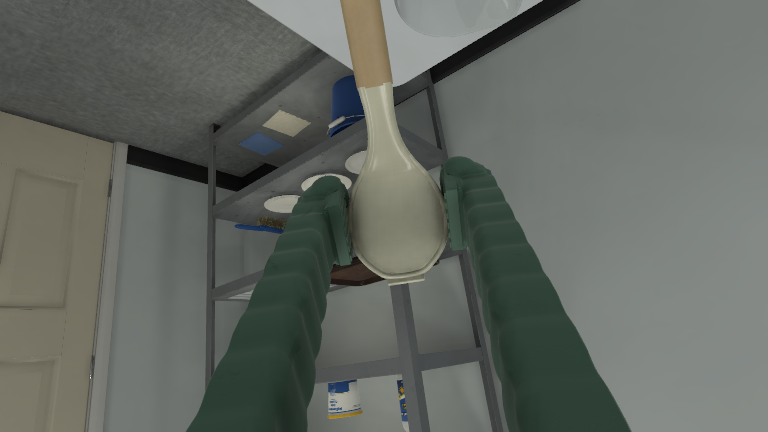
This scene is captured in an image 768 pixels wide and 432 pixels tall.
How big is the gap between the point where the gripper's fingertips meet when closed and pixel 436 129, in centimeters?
154.5

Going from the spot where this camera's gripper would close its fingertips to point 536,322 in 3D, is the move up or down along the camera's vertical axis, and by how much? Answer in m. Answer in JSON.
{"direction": "down", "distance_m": 0.032}

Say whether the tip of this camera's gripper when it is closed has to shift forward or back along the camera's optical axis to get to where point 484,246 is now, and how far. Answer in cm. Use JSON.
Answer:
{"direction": "back", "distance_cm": 9.2}

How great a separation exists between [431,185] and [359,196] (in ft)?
0.127

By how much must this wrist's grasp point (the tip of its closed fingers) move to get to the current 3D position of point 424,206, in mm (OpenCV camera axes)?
(14, 2, -15)

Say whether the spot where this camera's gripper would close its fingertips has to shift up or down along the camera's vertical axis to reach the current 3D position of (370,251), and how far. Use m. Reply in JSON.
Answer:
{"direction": "down", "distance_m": 0.025}

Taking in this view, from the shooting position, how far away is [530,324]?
0.322ft

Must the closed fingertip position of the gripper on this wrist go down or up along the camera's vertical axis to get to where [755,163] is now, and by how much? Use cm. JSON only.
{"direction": "up", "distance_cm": 12.8}

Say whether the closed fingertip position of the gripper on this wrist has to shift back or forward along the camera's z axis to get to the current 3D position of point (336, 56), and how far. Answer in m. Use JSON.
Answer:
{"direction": "forward", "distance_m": 0.393}

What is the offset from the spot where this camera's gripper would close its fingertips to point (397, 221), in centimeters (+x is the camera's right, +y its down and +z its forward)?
(0.0, 0.9, -1.6)

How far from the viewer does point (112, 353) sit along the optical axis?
1.772m

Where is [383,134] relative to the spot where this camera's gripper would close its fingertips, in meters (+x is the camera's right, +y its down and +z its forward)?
(-0.007, -0.035, -0.020)

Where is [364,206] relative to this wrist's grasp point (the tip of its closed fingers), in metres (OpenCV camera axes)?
(-0.017, 0.001, -0.012)

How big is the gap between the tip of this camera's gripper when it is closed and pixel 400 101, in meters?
1.714

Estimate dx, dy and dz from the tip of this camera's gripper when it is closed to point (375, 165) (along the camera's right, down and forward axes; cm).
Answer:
(-1.1, -2.0, -1.3)

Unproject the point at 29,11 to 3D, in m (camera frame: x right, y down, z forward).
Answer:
(-1.127, -0.650, 1.325)

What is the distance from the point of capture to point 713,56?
3.843 ft

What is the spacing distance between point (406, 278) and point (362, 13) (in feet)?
0.425

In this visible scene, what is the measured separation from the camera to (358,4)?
195mm
